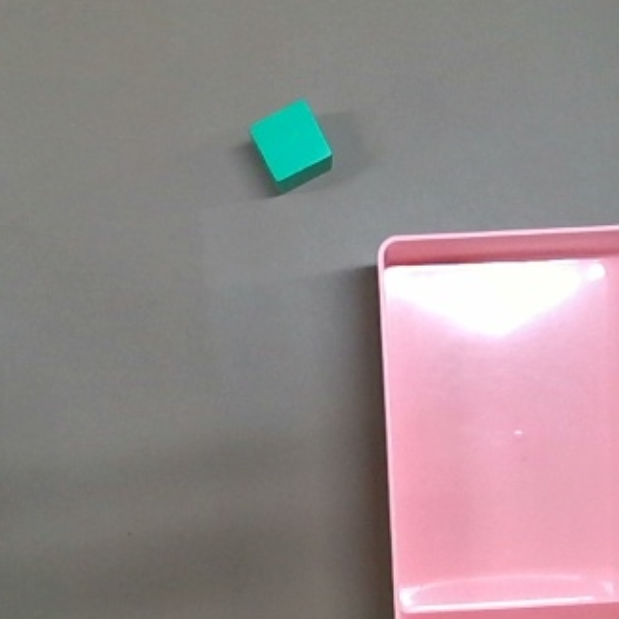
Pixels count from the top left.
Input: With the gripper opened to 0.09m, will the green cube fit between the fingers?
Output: Yes.
